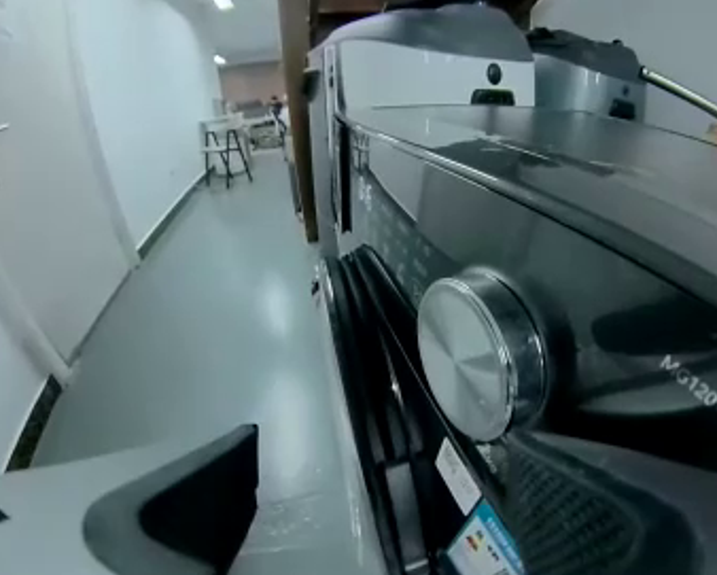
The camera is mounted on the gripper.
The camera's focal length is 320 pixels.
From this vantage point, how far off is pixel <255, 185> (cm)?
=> 335
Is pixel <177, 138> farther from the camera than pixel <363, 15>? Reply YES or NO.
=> YES
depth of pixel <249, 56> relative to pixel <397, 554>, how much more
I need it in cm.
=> 327
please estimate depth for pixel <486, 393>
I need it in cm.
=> 10
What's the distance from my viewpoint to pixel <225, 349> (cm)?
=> 130
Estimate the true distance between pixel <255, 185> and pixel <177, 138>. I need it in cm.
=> 95
